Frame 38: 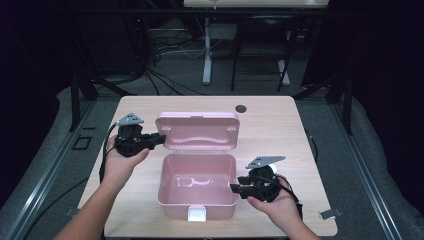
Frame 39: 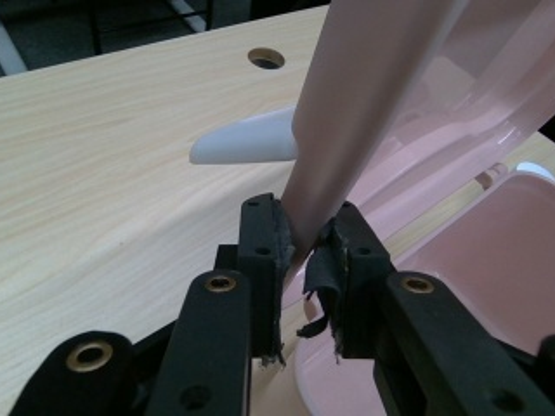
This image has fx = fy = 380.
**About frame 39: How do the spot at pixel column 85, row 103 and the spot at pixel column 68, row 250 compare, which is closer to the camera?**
the spot at pixel column 68, row 250

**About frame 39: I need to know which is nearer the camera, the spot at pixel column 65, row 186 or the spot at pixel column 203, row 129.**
the spot at pixel column 65, row 186

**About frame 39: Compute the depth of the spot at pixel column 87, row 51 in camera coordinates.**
142.0 centimetres

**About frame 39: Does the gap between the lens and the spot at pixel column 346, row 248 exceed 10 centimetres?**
no

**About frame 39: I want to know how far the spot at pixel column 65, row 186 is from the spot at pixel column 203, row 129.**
14.4 centimetres

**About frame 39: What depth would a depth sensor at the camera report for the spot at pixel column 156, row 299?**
27.7 centimetres

